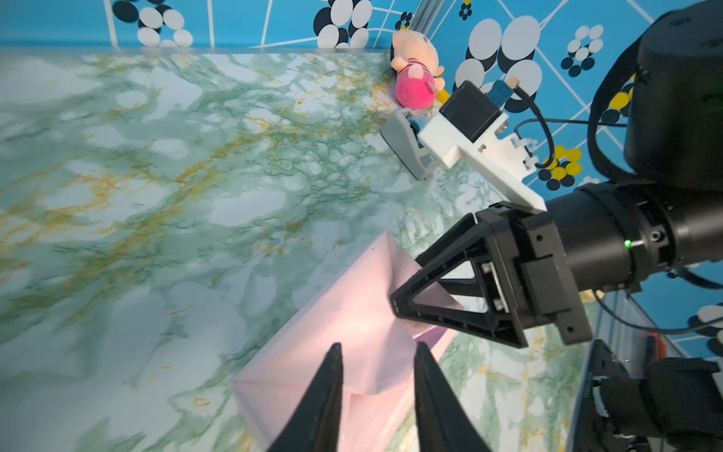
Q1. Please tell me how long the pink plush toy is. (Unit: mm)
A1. roughly 158mm

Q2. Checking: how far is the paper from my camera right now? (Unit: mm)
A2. roughly 160mm

